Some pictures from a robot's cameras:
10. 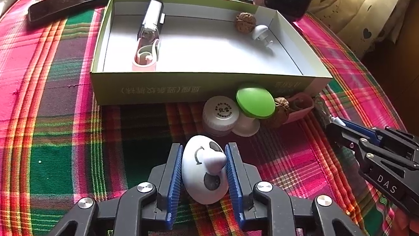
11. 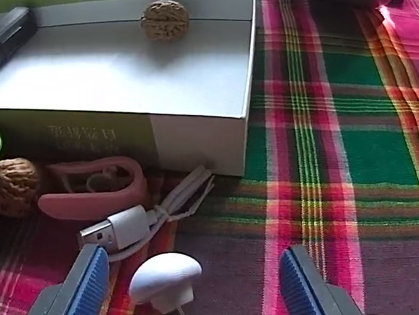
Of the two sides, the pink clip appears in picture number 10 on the left.
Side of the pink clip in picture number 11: left.
